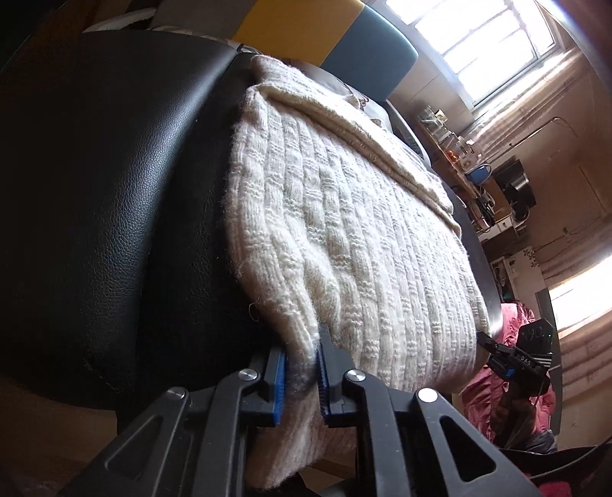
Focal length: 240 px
Question: How far would I have to move to get from point (171, 121) to the cream knitted sweater @ (344, 213) in a straight line, in millimeters? Digits only.
Answer: 165

Question: 100mm — is point (361, 226) closer than that to the camera? Yes or no?
Answer: no

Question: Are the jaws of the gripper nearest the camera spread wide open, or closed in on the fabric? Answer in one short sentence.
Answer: They are closed in on the fabric, pinching a fold of it between them.

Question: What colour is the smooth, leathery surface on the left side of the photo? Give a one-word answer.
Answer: Black

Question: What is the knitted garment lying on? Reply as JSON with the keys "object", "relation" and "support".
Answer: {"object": "knitted garment", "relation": "on", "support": "padded leather-like seat"}

